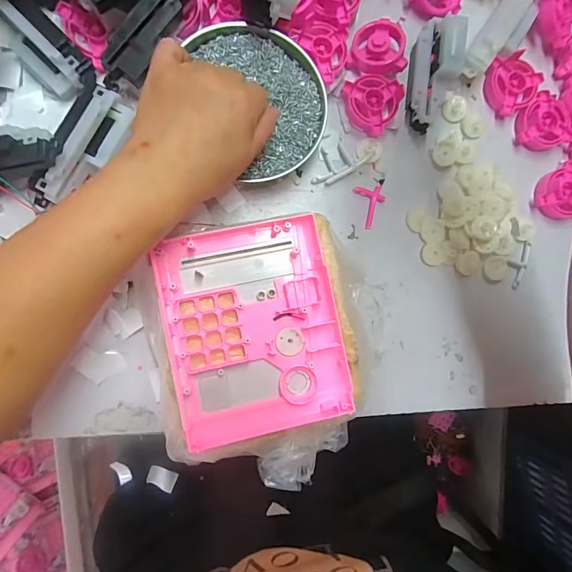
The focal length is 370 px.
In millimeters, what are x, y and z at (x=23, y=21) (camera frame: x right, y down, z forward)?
(-199, -201, 279)

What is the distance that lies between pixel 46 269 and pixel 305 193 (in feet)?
0.716

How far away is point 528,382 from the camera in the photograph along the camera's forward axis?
0.364 metres

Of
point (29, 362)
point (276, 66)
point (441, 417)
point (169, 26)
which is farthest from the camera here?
point (441, 417)

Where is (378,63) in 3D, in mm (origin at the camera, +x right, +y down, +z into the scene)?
(85, -204, 337)

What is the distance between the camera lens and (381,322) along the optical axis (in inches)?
13.57

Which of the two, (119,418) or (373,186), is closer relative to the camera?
(119,418)

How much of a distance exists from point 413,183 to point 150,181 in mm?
244

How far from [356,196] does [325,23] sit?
0.511ft

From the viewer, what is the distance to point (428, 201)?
13.94 inches

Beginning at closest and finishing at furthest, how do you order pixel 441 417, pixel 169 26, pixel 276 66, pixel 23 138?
pixel 23 138 < pixel 169 26 < pixel 276 66 < pixel 441 417

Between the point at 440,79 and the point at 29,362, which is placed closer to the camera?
the point at 29,362

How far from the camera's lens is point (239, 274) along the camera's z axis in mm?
303

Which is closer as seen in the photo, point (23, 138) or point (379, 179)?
point (23, 138)

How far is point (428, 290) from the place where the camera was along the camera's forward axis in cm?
35.2

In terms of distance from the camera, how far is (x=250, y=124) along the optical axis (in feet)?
0.850

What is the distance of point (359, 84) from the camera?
0.336 metres

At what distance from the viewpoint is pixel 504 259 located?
0.356 meters

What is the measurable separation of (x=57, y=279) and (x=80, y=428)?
0.165m

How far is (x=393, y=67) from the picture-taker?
1.107ft

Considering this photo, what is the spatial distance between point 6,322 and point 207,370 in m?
0.138

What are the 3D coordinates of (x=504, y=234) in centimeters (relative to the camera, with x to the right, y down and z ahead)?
(21.1, -5.0, 35.5)

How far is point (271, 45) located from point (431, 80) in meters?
0.150
